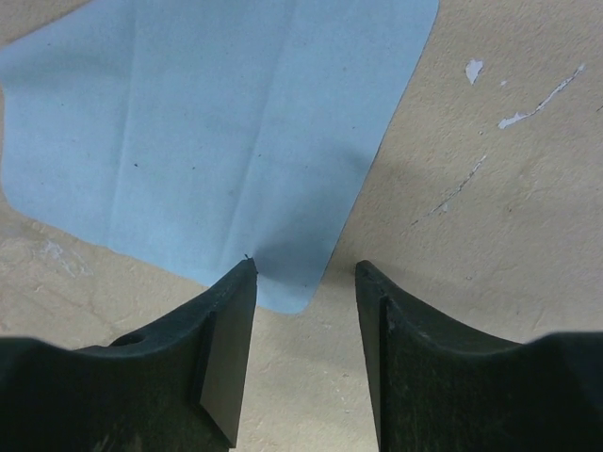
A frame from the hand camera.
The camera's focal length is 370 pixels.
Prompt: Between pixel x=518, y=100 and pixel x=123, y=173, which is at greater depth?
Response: Pixel x=123, y=173 is more distant.

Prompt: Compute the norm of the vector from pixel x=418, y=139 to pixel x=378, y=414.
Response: I'd say 91 mm.

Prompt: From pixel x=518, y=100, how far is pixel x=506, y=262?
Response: Roughly 61 mm in a straight line.

